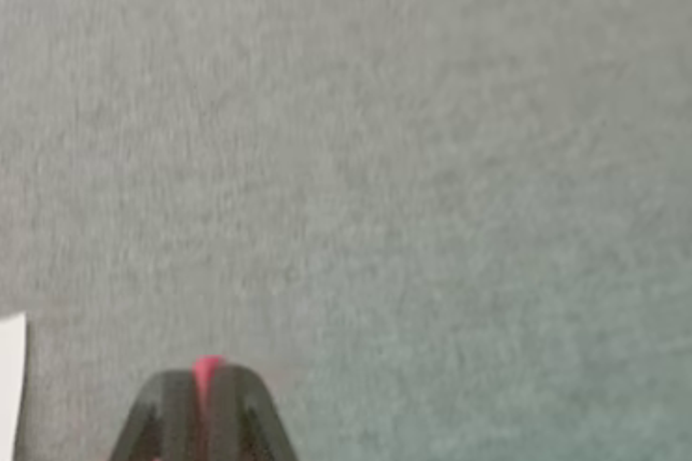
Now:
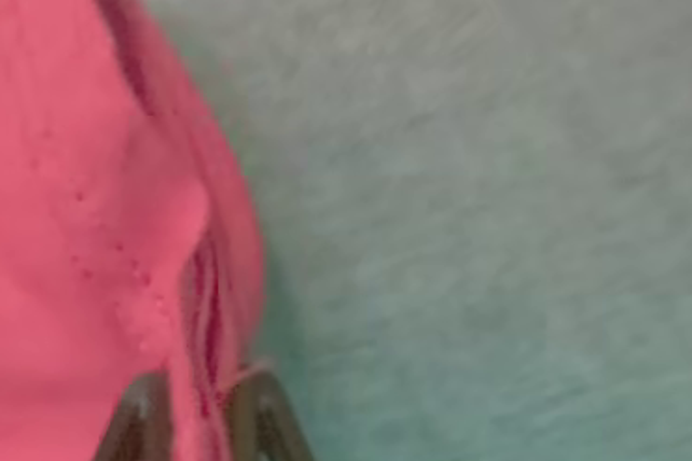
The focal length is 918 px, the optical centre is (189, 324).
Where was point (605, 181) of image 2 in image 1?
out of view
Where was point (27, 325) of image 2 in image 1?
out of view
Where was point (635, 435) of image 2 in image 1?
out of view
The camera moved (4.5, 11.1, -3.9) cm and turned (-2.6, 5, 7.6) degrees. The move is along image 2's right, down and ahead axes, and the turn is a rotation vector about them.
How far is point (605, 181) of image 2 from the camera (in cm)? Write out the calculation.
Same point in image 1: out of view, so can't triangulate
Depth ≈ 11.9 cm
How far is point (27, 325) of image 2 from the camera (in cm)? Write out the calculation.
Same point in image 1: out of view, so can't triangulate
Depth ≈ 12.0 cm
